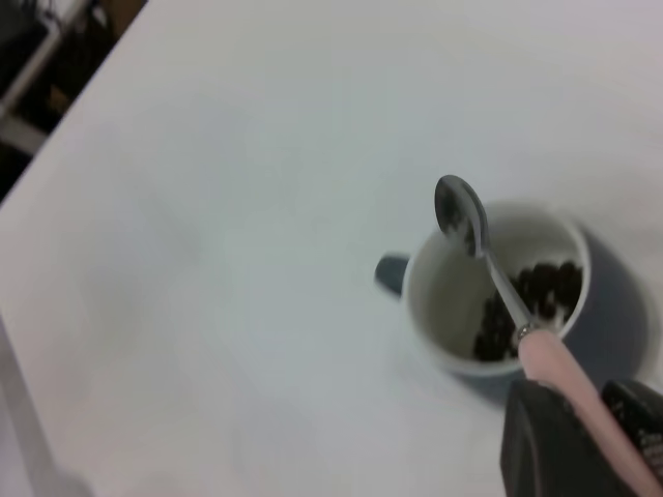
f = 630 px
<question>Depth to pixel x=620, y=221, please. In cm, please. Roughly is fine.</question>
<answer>32</answer>
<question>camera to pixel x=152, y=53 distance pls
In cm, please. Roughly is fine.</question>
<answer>69</answer>
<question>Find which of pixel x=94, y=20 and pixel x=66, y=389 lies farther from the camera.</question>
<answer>pixel x=94, y=20</answer>
